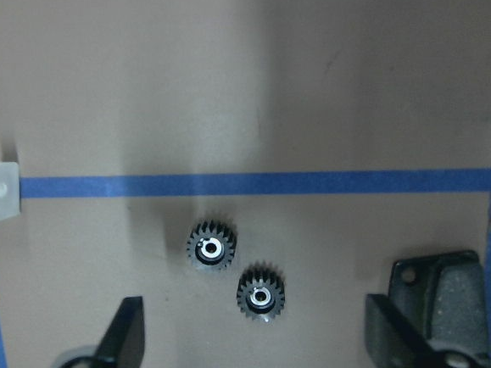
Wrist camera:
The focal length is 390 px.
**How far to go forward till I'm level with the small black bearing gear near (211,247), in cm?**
1.8 centimetres

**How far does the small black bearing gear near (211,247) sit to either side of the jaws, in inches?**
left by 0.7 inches

